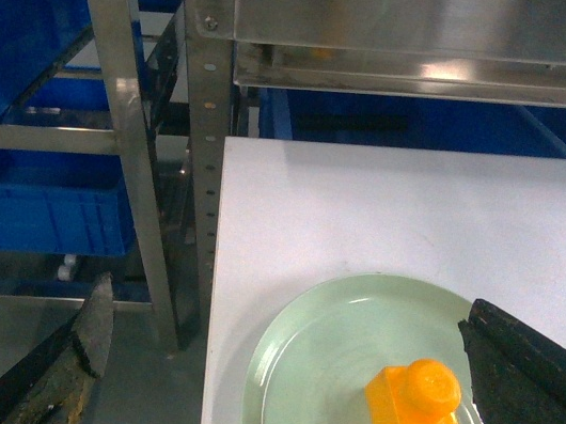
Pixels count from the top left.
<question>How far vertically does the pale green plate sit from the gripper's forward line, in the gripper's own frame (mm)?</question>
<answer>Around 127 millimetres down, I think.</answer>
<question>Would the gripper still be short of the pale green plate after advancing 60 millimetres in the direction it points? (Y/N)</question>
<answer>Y</answer>
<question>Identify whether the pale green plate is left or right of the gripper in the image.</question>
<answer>Right.</answer>
